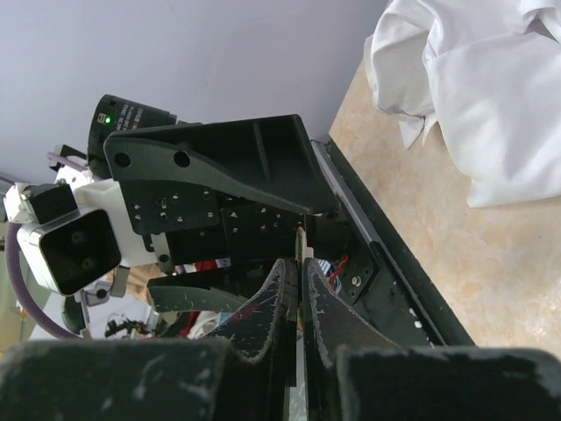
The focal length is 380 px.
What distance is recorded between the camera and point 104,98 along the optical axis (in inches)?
10.95

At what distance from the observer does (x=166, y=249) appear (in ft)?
0.777

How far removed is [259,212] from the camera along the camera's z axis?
23.2cm

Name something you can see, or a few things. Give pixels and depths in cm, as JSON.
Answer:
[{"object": "shirt", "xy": [543, 97], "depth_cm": 27.6}]

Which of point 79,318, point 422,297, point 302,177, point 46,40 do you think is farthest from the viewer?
point 79,318

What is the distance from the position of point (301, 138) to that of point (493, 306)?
245mm

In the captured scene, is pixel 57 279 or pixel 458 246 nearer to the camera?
pixel 57 279

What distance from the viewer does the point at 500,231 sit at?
1.067 feet

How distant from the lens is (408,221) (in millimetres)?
451

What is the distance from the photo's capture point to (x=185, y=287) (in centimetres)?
22.6

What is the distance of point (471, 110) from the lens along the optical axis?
29.7 centimetres

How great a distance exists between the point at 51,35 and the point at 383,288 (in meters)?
0.651

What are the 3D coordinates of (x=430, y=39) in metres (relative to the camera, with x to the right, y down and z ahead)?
(0.124, -0.142, 0.303)

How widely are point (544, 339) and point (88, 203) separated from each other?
32.9 centimetres

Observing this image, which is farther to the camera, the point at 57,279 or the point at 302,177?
the point at 57,279

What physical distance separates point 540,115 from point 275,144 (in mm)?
221

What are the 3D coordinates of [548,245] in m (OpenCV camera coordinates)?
(0.211, 0.027, 0.280)

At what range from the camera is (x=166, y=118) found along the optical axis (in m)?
0.288
